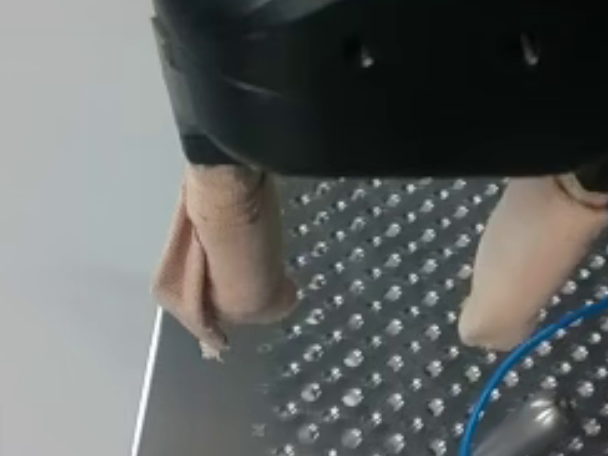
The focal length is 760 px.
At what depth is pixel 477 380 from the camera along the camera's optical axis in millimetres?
370

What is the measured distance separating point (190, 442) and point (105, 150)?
18.4cm

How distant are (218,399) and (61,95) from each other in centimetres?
21.9

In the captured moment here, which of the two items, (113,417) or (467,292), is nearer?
(113,417)

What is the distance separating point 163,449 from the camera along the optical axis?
32.5 centimetres

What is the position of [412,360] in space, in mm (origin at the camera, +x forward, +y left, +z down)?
(370, -53, 65)

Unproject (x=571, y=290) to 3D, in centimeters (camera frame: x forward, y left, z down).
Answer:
(41.0, -14.7, 3.4)

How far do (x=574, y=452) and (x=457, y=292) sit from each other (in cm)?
9.7

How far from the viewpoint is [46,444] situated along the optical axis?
337 mm

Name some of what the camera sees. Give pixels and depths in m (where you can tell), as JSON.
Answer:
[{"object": "metal post", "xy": [494, 454], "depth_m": 0.217}, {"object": "cable", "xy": [601, 305]}]

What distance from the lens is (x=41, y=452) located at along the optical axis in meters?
0.335

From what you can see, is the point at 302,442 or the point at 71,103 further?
the point at 71,103

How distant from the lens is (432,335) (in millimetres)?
384

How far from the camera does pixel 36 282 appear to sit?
15.06 inches

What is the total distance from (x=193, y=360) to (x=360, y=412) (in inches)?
3.19

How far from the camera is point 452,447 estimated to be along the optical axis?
34.8 cm

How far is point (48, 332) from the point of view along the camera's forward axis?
0.368m

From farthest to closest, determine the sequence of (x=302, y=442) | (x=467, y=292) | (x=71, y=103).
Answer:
(x=71, y=103)
(x=467, y=292)
(x=302, y=442)
